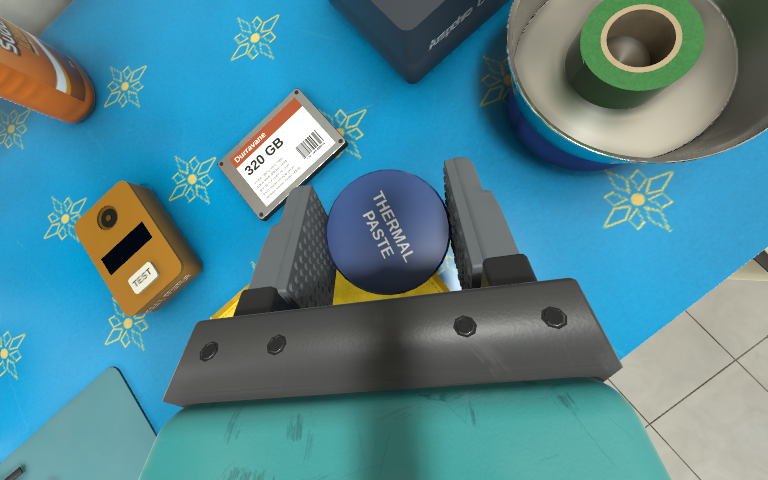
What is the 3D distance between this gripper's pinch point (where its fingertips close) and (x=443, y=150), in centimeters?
12.6

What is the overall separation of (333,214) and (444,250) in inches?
1.97

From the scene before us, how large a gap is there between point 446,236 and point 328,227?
51mm

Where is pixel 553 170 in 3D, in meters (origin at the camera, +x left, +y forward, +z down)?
(-0.129, 0.218, -0.053)

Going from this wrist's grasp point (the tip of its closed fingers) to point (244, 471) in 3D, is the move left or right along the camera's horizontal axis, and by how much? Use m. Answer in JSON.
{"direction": "left", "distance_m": 0.025}

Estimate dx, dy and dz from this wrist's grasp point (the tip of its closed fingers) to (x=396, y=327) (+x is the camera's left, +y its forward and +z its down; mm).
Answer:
(-2, -67, 35)

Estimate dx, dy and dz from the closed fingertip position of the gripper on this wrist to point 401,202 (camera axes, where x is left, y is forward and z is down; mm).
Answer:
(-7, -9, 0)

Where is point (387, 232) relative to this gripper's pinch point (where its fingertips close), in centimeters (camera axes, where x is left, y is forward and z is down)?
(-0.1, -0.9, 1.2)

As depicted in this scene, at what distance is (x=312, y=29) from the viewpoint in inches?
10.28

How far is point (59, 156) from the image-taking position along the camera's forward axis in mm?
295

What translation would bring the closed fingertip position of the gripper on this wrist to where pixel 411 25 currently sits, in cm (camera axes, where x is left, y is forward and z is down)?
(-1.7, 5.4, -12.2)

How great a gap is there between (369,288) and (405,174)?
0.166 ft

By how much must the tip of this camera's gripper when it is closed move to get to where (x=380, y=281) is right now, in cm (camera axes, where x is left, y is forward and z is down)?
(0.2, -1.1, 3.3)

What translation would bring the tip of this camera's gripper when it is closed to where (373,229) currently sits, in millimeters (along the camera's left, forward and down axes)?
(5, -9, 11)

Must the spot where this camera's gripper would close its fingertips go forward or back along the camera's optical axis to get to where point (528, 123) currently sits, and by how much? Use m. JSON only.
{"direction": "forward", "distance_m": 0.072}

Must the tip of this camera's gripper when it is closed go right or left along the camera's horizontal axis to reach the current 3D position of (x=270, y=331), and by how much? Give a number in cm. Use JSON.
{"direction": "left", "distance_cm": 2.8}

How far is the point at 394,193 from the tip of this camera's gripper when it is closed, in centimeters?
1.0

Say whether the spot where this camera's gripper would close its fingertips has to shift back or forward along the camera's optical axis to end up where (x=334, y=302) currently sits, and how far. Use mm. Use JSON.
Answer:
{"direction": "forward", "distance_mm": 102}

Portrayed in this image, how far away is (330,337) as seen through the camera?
0.215 feet

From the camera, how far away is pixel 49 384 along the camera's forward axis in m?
0.27
